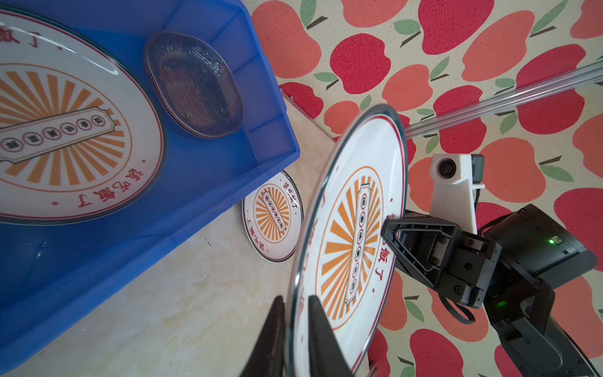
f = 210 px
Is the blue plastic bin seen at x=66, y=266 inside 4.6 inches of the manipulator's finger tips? nope
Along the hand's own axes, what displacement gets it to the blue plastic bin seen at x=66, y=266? 8.1 inches to the left / 2.3 inches down / 3.1 inches forward
